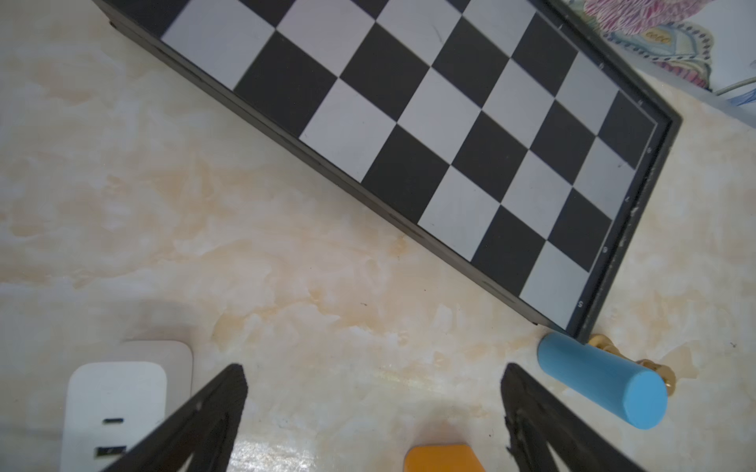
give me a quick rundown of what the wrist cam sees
A checkered board lies at an angle across the top of a shiny, marbled beige surface. Below it are a blue cylinder next to something gold-coloured, a white object with dark slots, and part of an orange item at the bottom edge. Two dark gripper fingers poke in from below, and there's some patterned fabric with a pink fringe in the top right corner.
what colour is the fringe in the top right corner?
The fringe is pink.
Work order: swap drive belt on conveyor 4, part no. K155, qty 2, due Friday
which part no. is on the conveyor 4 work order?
K155
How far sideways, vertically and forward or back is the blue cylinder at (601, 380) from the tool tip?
right 0.128 metres; down 0.050 metres; forward 0.035 metres
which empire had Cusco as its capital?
The Inca Empire
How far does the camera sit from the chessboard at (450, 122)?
~0.144 metres
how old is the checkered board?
Can't tell the board's age from a photo.
